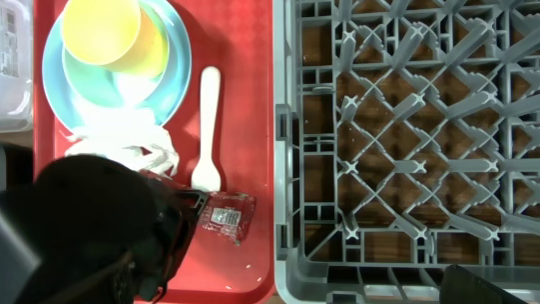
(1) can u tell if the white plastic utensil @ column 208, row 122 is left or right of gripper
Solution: left
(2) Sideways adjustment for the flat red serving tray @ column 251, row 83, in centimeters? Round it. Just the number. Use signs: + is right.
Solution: -4
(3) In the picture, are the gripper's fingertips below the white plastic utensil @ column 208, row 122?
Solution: yes
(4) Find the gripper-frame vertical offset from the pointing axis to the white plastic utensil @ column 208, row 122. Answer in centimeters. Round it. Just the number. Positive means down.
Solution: 4
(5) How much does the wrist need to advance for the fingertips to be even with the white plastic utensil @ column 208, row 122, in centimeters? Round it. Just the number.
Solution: 28
